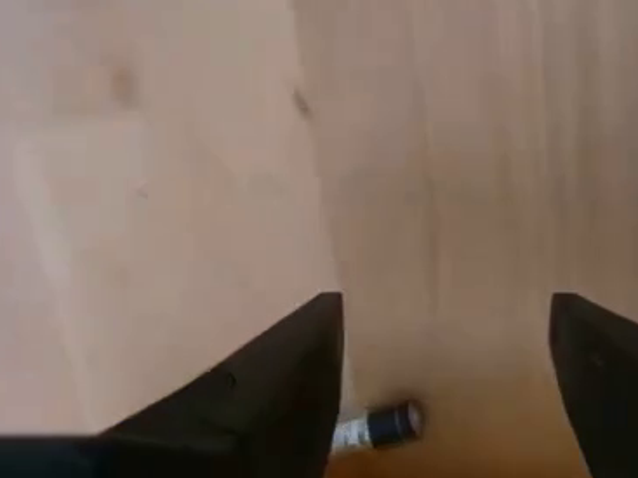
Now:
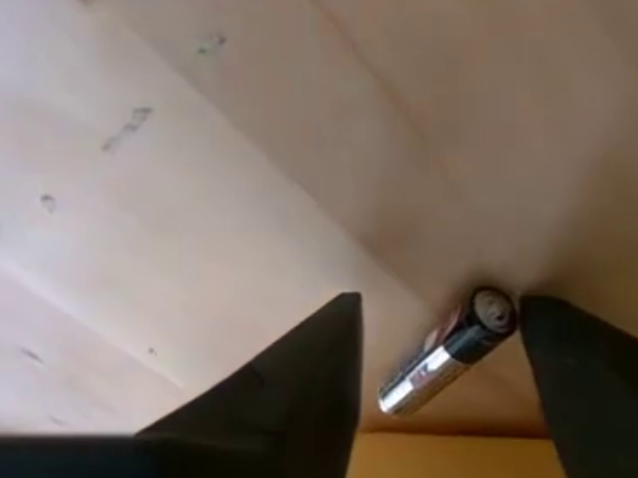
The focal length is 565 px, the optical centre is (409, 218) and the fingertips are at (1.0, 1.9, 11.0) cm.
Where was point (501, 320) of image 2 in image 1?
[417, 423]
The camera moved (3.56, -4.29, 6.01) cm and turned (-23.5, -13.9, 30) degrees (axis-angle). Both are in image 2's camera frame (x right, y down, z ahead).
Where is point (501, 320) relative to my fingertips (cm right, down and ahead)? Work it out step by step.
Match in image 1: (417, 423)
Lens distortion: small
With the camera's turn undone = (417, 423) rotated by (23.5, 13.9, -30) degrees = (592, 129)
Shift in y = 129 − 320 = -191 px
Pixels from centre = 129 − 218 = -89 px
Depth = (focal length × move down − pixels from centre × move ahead) / shift = (565 × (-4.29) − (-89) × 6.01) / (-191) = (-2423.85 − (-534.89)) / (-191) = -1888.96 / (-191) = 9.9 cm
Right of the camera = (x − centre x) × depth / focal length = (501 − 409) × 9.9 / 565 = 1.6 cm
Down from the camera = (y − centre y) × depth / focal length = (320 − 218) × 9.9 / 565 = 1.8 cm
Offset = (right, down, depth) − fingertips = (1.6, 1.8, 9.9) − (1.0, 1.9, 11.0) = (0.6, -0.1, -1.1) cm
Between the fingers? yes
